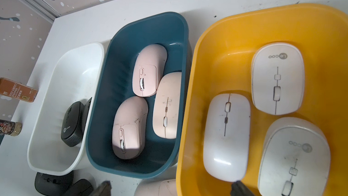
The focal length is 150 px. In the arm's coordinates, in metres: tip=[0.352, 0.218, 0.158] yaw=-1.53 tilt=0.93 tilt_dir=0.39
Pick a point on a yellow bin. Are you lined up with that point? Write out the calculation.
Yellow bin: pixel (309, 20)
Where the gripper would land if lowered straight down: (214, 179)
Error right in the image ≈ 0.134 m
Error up in the image ≈ 0.161 m
Image right, in the arm's axes = (cos(yaw), sin(yaw)) = (cos(-1.53), sin(-1.53)) = (0.041, -0.999)
Image up, in the arm's axes = (-sin(yaw), cos(yaw)) = (0.999, 0.041)
Move = error right · image right + error up · image up = 0.134 · (0.041, -0.999) + 0.161 · (0.999, 0.041) = (0.166, -0.127) m
Target = tip + move = (0.352, 0.218) + (0.166, -0.127) = (0.518, 0.091) m
Distance to move = √(0.166² + (-0.127)²) = 0.209 m
Lined up (within 0.02 m)? 0.209 ≥ 0.02, so no
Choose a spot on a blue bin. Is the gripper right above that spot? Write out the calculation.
Blue bin: pixel (133, 37)
Where the gripper would land if lowered straight down: (214, 179)
Error right in the image ≈ -0.124 m
Error up in the image ≈ 0.237 m
Image right, in the arm's axes = (cos(yaw), sin(yaw)) = (cos(-1.53), sin(-1.53)) = (0.041, -0.999)
Image up, in the arm's axes = (-sin(yaw), cos(yaw)) = (0.999, 0.041)
Move = error right · image right + error up · image up = -0.124 · (0.041, -0.999) + 0.237 · (0.999, 0.041) = (0.232, 0.134) m
Target = tip + move = (0.352, 0.218) + (0.232, 0.134) = (0.584, 0.352) m
Distance to move = √(0.232² + 0.134²) = 0.268 m
Lined up (within 0.02 m)? 0.268 ≥ 0.02, so no
